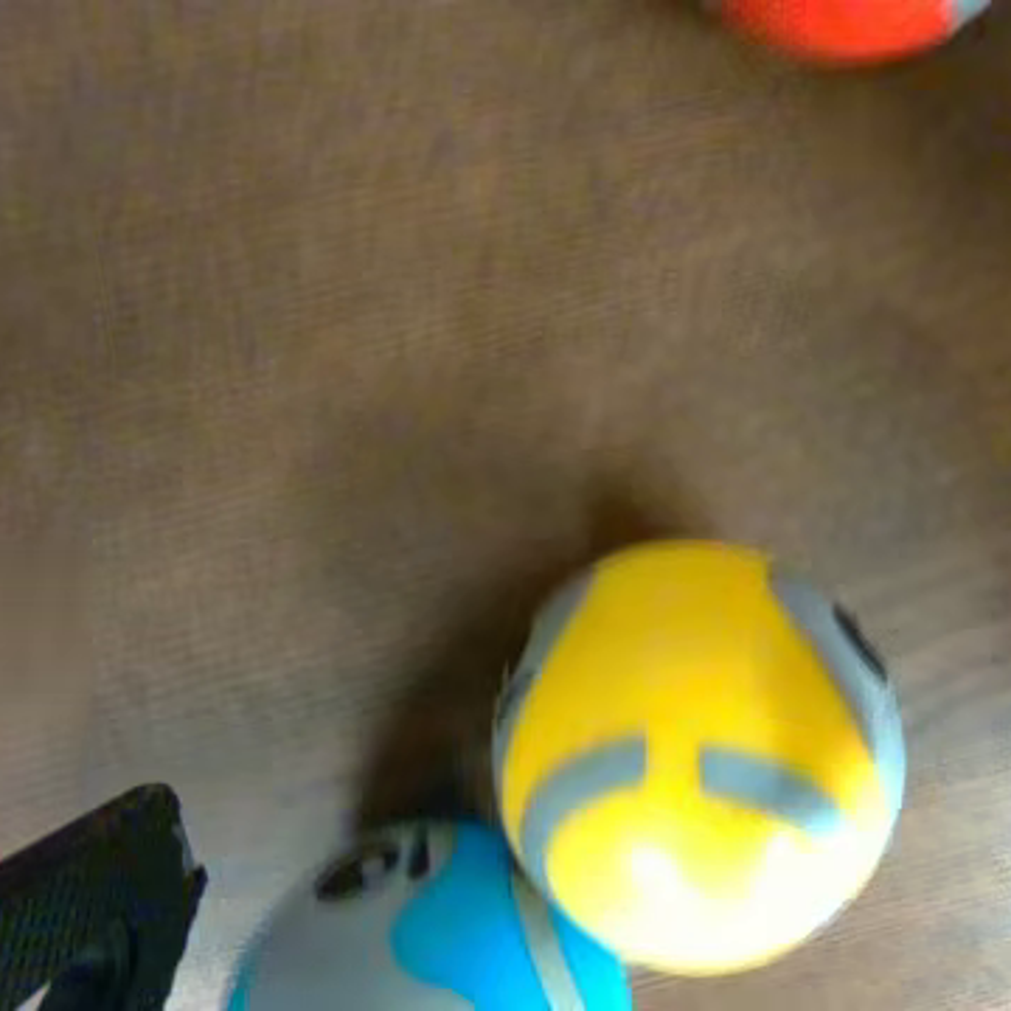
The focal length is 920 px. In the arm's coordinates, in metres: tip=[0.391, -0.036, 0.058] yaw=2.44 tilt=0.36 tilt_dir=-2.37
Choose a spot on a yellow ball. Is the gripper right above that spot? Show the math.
Yellow ball: pixel (697, 720)
Where the gripper would land: (624, 771)
Gap right in the picture ≈ 0.009 m
Gap up in the picture ≈ 0.006 m
Picture right, in the arm's axes = (cos(yaw), sin(yaw)) = (cos(2.44), sin(2.44)) = (-0.764, 0.645)
Picture up, in the arm's axes = (-sin(yaw), cos(yaw)) = (-0.645, -0.764)
Move = gap right · picture right + gap up · picture up = 0.009 · (-0.764, 0.645) + 0.006 · (-0.645, -0.764) = (-0.011, 0.001) m
New position = tip + move = (0.391, -0.036) + (-0.011, 0.001) = (0.380, -0.035) m
Distance to move = √((-0.011)² + 0.001²) = 0.011 m
Lined up (within 0.02 m)? 0.011 < 0.02, so yes
